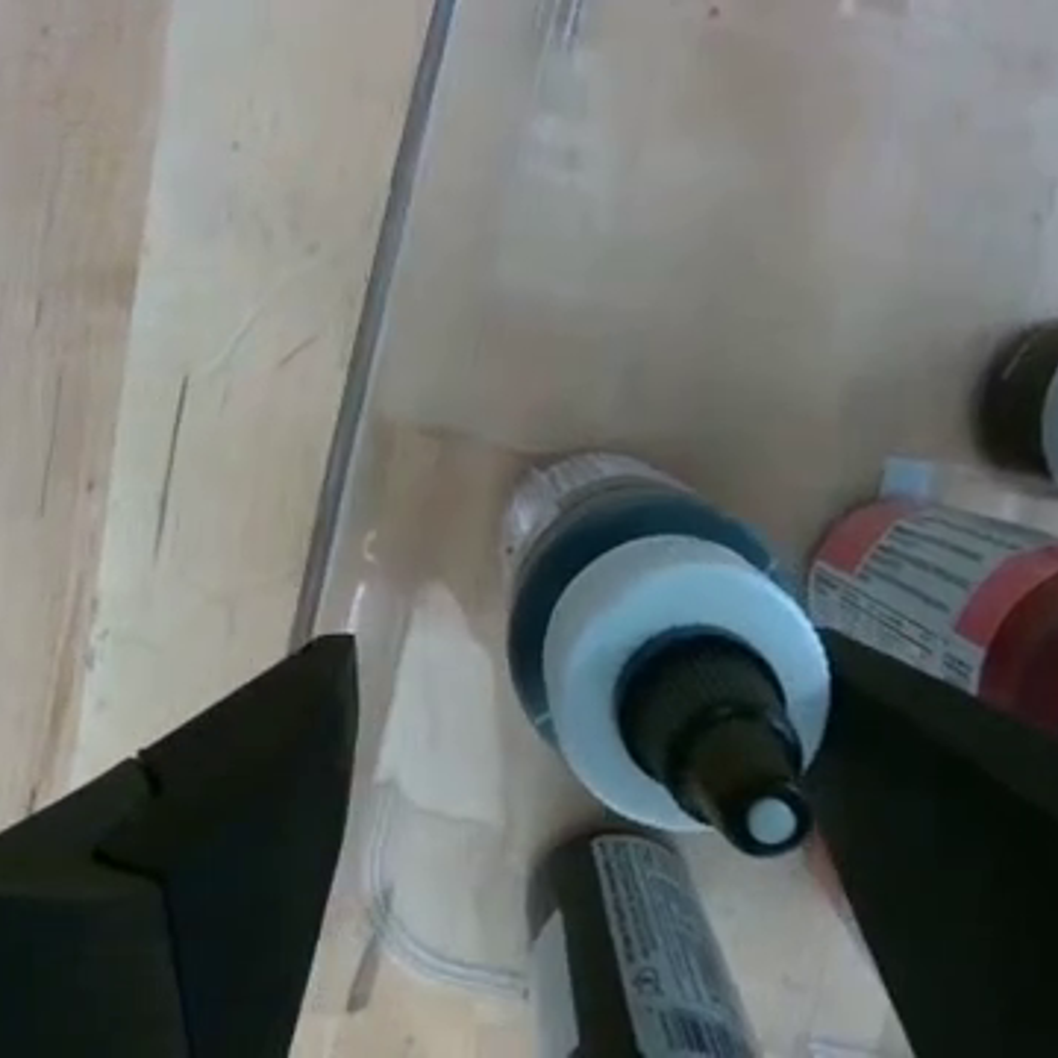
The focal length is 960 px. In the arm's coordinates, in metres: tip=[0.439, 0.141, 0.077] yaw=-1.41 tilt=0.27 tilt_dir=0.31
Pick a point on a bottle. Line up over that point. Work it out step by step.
Bottle: pixel (668, 665)
Spot straight below the gripper: (597, 682)
Error right in the image: about 0.004 m
Error up in the image: about 0.007 m
Image right, in the arm's axes = (cos(yaw), sin(yaw)) = (cos(-1.41), sin(-1.41)) = (0.160, -0.987)
Image up, in the arm's axes = (-sin(yaw), cos(yaw)) = (0.987, 0.160)
Move = error right * image right + error up * image up = 0.004 * (0.160, -0.987) + 0.007 * (0.987, 0.160) = (0.008, -0.003) m
Target = tip + move = (0.439, 0.141) + (0.008, -0.003) = (0.447, 0.138) m
Length of the move = sqrt(0.008^2 + (-0.003)^2) = 0.009 m
Lined up before the move (within 0.02 m)? 0.009 < 0.02, so yes
